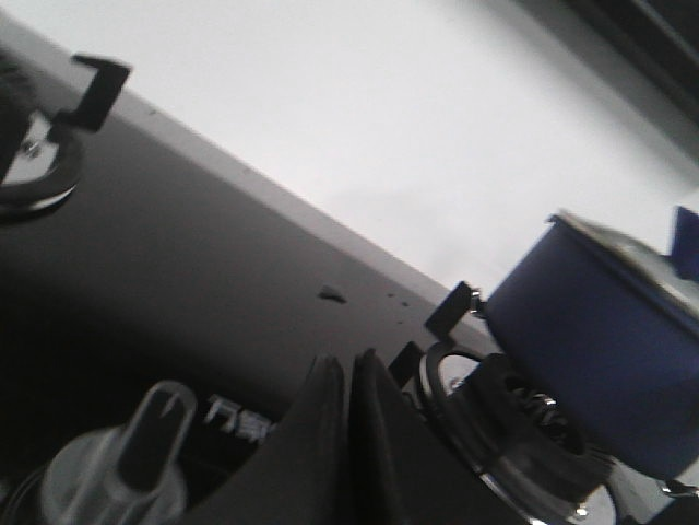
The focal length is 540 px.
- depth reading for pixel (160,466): 155mm
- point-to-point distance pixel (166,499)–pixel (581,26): 548mm
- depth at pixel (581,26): 535mm
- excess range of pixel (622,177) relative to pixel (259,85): 86mm
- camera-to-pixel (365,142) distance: 558mm
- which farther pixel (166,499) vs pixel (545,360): pixel (545,360)
